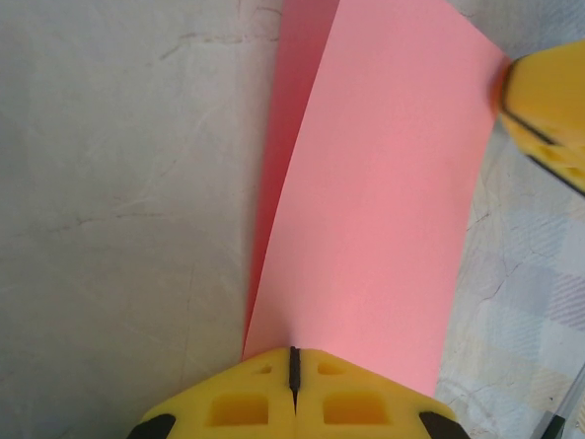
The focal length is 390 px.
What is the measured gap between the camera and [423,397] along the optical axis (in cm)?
6.7

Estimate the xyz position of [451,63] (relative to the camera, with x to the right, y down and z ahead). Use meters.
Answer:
(0.045, -0.044, 0.109)

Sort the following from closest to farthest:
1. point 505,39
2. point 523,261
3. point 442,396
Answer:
point 505,39 → point 442,396 → point 523,261

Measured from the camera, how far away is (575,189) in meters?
0.146

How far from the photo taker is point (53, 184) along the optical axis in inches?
2.06

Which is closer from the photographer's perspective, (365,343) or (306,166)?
(306,166)

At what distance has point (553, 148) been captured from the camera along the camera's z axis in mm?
121

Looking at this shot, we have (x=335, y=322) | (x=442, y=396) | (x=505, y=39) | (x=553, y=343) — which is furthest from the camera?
(x=553, y=343)

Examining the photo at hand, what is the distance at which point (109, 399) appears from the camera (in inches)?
2.53

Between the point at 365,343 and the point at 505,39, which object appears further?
the point at 505,39

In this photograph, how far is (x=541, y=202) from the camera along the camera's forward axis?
217mm

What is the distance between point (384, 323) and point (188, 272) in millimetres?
70

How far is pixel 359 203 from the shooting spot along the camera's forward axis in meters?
0.096

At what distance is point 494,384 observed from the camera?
0.762ft

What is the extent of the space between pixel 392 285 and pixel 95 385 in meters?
0.082

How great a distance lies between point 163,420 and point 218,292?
24 mm

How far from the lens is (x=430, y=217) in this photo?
0.400ft

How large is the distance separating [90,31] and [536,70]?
0.109 metres

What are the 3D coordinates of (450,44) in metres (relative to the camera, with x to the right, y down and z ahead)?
(0.044, -0.048, 0.107)

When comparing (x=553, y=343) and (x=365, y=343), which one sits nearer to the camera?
(x=365, y=343)

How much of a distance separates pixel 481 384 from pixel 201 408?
0.200 m

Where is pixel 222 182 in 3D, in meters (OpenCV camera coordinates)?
(-0.013, -0.007, 0.071)
